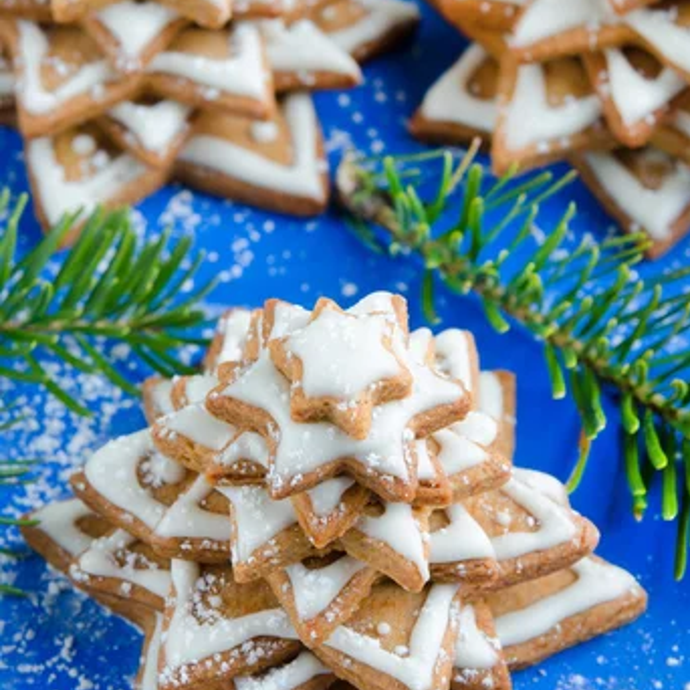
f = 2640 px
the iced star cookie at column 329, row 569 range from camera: 0.415 m.
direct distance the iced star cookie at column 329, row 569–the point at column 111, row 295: 0.079 m.
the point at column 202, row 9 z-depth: 0.494 m.
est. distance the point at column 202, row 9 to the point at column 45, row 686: 0.130 m.
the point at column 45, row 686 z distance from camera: 0.450 m.
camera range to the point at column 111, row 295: 0.467 m.
